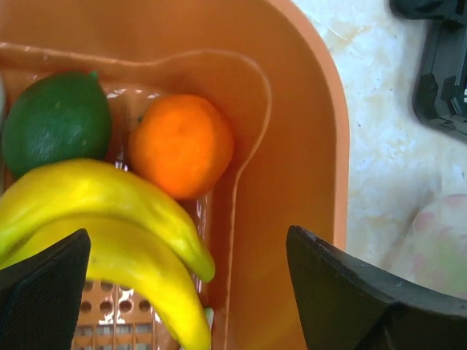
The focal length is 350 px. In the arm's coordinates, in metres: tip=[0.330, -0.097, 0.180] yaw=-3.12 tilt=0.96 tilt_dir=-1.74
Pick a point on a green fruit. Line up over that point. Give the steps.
Green fruit: pixel (58, 122)
Going straight down, the gripper lands at: (161, 228)
Offset right in the picture ≈ -0.063 m
Offset up in the picture ≈ 0.064 m
Picture right, in the arm's axes = (cos(yaw), sin(yaw)) = (cos(-3.12), sin(-3.12)) = (-1.000, -0.022)
Picture up, in the arm's axes = (-sin(yaw), cos(yaw)) = (0.022, -1.000)
Move = offset right × picture right + offset up × picture up = -0.063 × (-1.000, -0.022) + 0.064 × (0.022, -1.000) = (0.064, -0.063) m
Goal = tip + move = (0.330, -0.097) + (0.064, -0.063) = (0.394, -0.160) m
Distance to move = √(0.064² + (-0.063)²) = 0.090 m
Already lined up (within 0.02 m)? 0.090 ≥ 0.02, so no
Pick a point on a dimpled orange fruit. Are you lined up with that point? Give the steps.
Dimpled orange fruit: pixel (180, 140)
Going straight down, the gripper lands at: (161, 228)
Offset right in the picture ≈ 0.012 m
Offset up in the picture ≈ 0.056 m
Picture right, in the arm's axes = (cos(yaw), sin(yaw)) = (cos(-3.12), sin(-3.12)) = (-1.000, -0.022)
Picture up, in the arm's axes = (-sin(yaw), cos(yaw)) = (0.022, -1.000)
Move = offset right × picture right + offset up × picture up = 0.012 × (-1.000, -0.022) + 0.056 × (0.022, -1.000) = (-0.011, -0.056) m
Goal = tip + move = (0.330, -0.097) + (-0.011, -0.056) = (0.319, -0.153) m
Distance to move = √((-0.011)² + (-0.056)²) = 0.057 m
Lined up (within 0.02 m)? 0.057 ≥ 0.02, so no
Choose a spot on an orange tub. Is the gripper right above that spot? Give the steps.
Orange tub: pixel (230, 50)
Going straight down, the gripper lands at: (161, 228)
Offset right in the picture ≈ 0.031 m
Offset up in the picture ≈ 0.099 m
Picture right, in the arm's axes = (cos(yaw), sin(yaw)) = (cos(-3.12), sin(-3.12)) = (-1.000, -0.022)
Picture up, in the arm's axes = (-sin(yaw), cos(yaw)) = (0.022, -1.000)
Move = offset right × picture right + offset up × picture up = 0.031 × (-1.000, -0.022) + 0.099 × (0.022, -1.000) = (-0.029, -0.100) m
Goal = tip + move = (0.330, -0.097) + (-0.029, -0.100) = (0.301, -0.197) m
Distance to move = √((-0.029)² + (-0.100)²) = 0.104 m
Lined up (within 0.02 m)? 0.104 ≥ 0.02, so no
